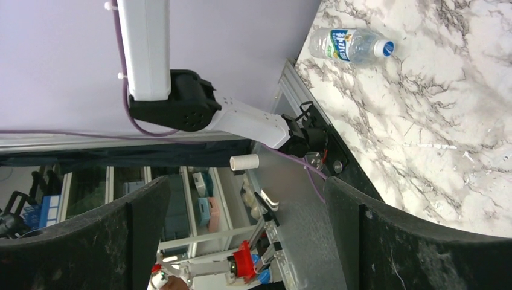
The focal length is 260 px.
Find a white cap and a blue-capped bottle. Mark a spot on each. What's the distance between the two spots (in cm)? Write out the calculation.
White cap: at (384, 45), depth: about 44.3 cm
Blue-capped bottle: at (356, 45), depth: about 47.7 cm
Difference across the image: about 3.8 cm
Depth difference = 47.7 - 44.3 = 3.4 cm
Distance = sqrt(difference across the image^2 + depth difference^2) = sqrt(3.8^2 + 3.4^2) = 5.1 cm
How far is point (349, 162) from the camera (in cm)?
59.8
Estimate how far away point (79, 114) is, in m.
0.737
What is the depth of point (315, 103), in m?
0.700
